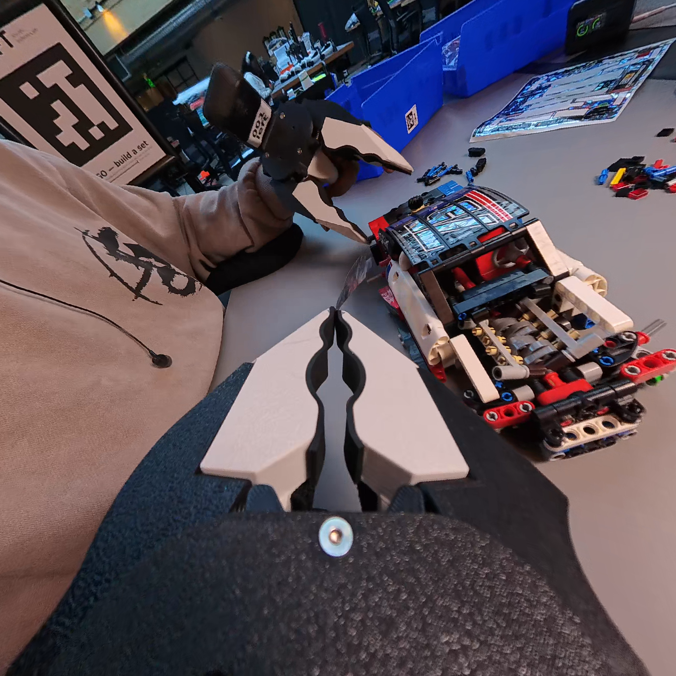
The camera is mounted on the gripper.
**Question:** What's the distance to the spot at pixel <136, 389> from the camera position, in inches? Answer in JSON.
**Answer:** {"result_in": 9.8}

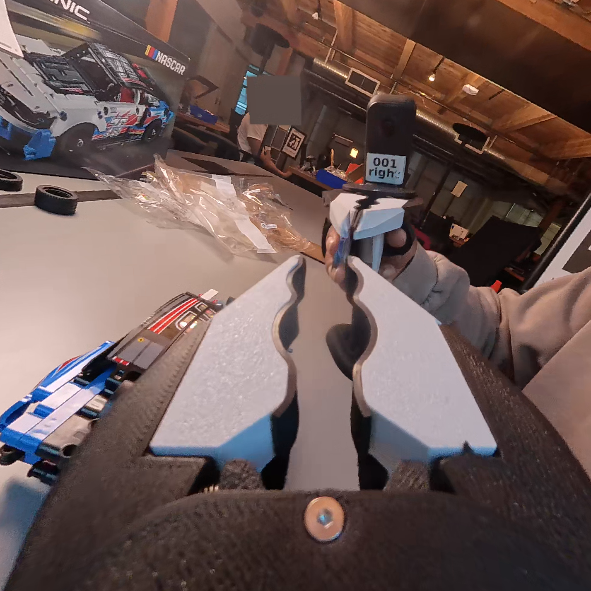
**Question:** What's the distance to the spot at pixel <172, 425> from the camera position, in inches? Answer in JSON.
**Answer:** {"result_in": 2.8}

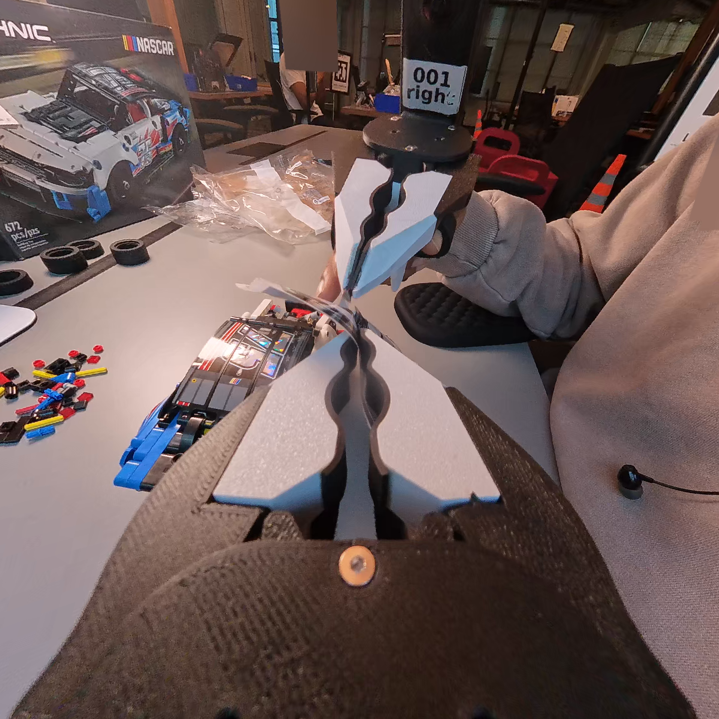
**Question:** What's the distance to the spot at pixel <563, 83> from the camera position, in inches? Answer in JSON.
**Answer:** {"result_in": 194.2}

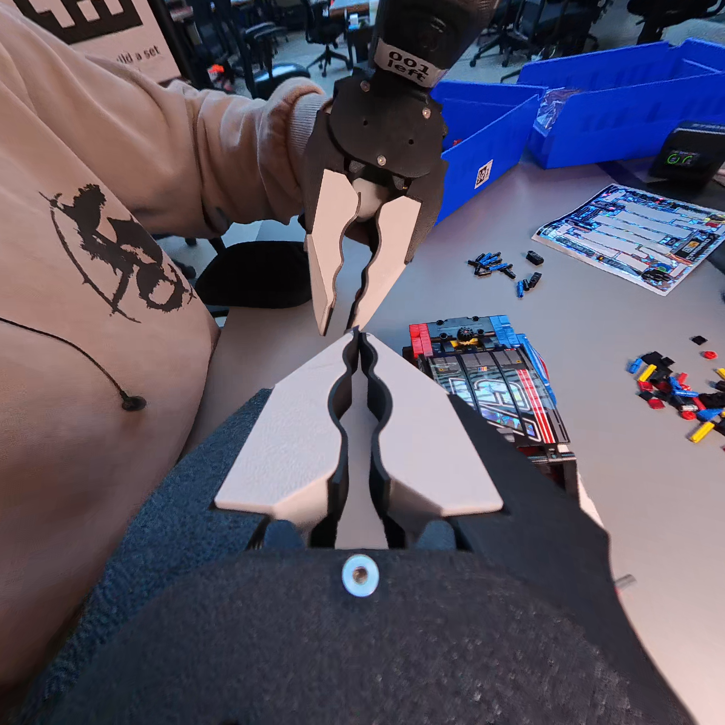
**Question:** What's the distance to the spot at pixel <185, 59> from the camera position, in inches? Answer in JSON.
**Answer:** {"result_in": 21.9}

